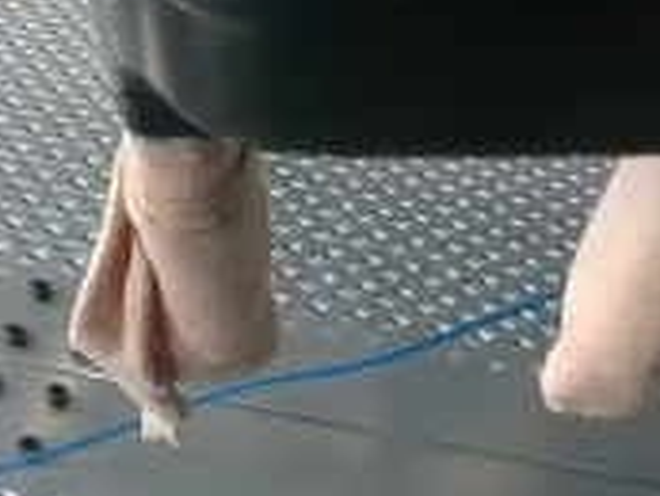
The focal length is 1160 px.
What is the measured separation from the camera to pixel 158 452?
18.98 inches

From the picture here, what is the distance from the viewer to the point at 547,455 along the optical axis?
495 millimetres

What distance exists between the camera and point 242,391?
0.512 meters

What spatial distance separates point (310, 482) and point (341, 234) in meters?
0.162

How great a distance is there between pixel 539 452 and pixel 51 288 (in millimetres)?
240

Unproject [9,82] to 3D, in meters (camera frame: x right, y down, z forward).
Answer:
(-0.186, -0.097, 0.683)

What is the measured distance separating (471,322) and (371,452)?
0.097 meters

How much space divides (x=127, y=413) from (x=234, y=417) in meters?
0.046

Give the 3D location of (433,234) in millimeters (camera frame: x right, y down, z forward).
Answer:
(54, -7, 605)

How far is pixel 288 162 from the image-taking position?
64.6cm

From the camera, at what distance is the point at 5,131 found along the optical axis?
0.645 metres

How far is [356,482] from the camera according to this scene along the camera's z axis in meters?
0.477

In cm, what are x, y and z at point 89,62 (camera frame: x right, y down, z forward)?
(-14.5, -11.2, 70.5)

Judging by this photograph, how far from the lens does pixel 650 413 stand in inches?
20.41

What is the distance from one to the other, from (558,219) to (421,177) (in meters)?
0.079

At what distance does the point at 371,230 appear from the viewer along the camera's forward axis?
60.4 cm

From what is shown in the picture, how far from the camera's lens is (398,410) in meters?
0.510
